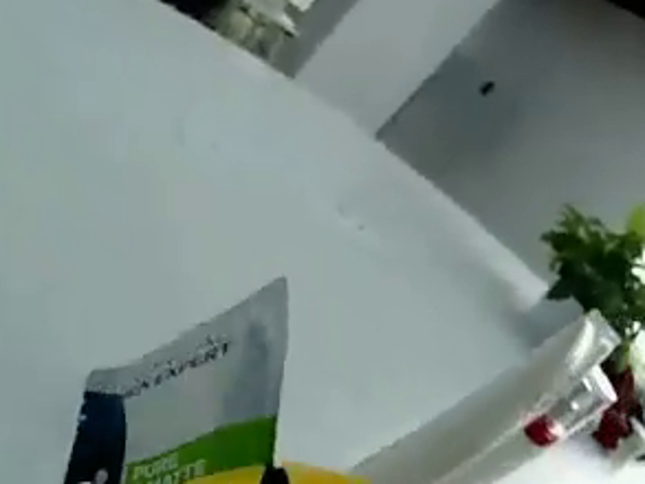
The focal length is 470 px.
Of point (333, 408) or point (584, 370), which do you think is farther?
point (333, 408)

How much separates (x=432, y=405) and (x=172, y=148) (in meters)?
0.357

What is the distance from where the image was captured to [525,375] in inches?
7.08

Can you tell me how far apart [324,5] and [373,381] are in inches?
109.39

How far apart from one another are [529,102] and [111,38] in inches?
112.55

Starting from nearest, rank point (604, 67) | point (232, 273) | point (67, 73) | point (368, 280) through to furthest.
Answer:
point (232, 273) < point (67, 73) < point (368, 280) < point (604, 67)

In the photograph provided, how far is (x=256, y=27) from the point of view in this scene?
3100 millimetres

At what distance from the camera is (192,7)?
2.993m

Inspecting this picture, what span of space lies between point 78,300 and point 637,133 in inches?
112.35

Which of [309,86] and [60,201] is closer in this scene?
[60,201]

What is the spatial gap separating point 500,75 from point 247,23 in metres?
1.860

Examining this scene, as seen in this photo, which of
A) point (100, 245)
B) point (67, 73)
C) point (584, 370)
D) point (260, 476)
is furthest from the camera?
point (67, 73)

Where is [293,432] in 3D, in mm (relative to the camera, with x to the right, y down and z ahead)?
(-16, 120, 278)

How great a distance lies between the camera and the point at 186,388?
0.514 feet

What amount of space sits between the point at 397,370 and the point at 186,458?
31.8cm

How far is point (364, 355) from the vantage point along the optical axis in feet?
1.332

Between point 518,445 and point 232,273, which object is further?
point 232,273

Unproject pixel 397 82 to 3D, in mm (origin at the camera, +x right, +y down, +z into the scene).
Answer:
(498, -1018, 2845)

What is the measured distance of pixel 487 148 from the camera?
2.917m

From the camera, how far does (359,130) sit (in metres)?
1.158

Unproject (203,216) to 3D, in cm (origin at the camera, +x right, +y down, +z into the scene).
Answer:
(-9.9, -2.2, 38.3)

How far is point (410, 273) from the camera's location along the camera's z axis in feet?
2.116

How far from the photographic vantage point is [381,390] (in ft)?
1.259
